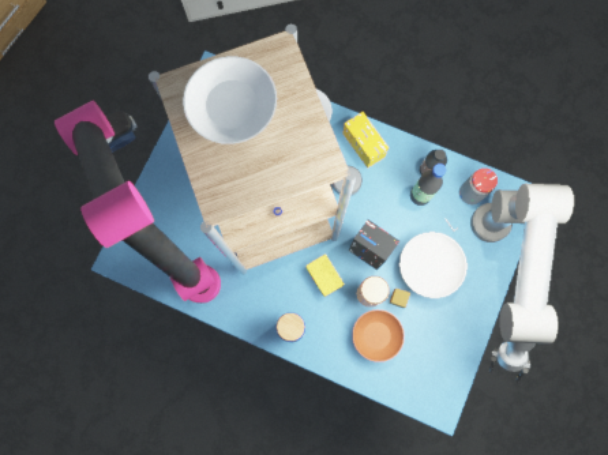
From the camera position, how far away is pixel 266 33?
2500 mm

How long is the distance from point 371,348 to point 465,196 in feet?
1.607

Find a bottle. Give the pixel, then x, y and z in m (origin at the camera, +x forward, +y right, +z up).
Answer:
(428, 185), at (1.386, 0.318, 0.106)

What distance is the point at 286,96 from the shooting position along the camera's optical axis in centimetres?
99.7

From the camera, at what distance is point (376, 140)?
1.497 metres

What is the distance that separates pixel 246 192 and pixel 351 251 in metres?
0.599

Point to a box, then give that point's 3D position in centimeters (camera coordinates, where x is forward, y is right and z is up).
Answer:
[364,139], at (149.8, 16.7, 24.2)

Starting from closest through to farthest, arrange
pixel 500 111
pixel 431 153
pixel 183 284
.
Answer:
1. pixel 183 284
2. pixel 431 153
3. pixel 500 111

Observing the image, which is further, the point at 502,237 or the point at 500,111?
the point at 500,111

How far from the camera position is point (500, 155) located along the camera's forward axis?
236.7 centimetres

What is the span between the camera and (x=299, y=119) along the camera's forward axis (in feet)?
3.238

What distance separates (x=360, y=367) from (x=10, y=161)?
184.5 centimetres

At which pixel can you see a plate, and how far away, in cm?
[229, 100], 99.1 cm

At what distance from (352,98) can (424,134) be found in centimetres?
35.6

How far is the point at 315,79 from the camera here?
2.449 metres

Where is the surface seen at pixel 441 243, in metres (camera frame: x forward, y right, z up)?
(1.493, 0.377, -0.043)

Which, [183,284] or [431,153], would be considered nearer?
[183,284]

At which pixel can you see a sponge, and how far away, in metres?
[325, 275], 1.463 metres

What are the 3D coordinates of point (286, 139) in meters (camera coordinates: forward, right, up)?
(0.979, -0.031, 0.159)

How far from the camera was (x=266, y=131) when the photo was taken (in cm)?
98.2

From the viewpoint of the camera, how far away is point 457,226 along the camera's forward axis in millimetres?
1525
